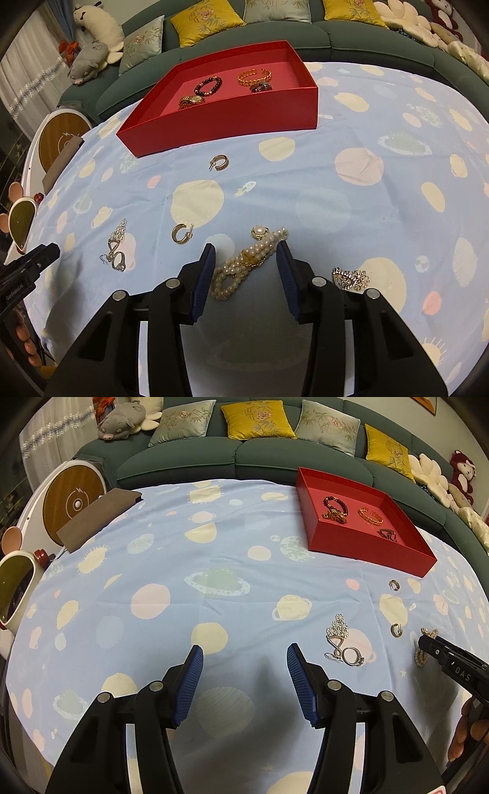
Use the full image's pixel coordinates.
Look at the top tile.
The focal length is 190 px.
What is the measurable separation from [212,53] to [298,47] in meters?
0.554

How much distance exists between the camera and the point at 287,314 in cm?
10.1

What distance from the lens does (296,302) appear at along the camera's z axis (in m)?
0.070

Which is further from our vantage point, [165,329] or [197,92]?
[197,92]

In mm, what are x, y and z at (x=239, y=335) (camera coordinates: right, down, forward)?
(-3, 90, 99)

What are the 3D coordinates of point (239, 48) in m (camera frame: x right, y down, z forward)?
(-0.009, -0.293, 0.282)

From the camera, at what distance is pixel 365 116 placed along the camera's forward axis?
0.174 meters

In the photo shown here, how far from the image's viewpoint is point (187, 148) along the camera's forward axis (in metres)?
0.209

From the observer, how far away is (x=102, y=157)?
10.86 inches

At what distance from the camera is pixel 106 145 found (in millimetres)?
301

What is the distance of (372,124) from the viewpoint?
6.47 inches

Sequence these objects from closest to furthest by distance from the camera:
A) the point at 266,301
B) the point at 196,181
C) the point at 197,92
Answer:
the point at 266,301, the point at 196,181, the point at 197,92

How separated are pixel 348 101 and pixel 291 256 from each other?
0.706 feet

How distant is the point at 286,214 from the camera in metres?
0.137

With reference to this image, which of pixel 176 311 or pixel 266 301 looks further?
pixel 266 301

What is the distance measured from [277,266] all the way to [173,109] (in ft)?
0.966

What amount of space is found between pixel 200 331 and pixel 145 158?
21.8cm

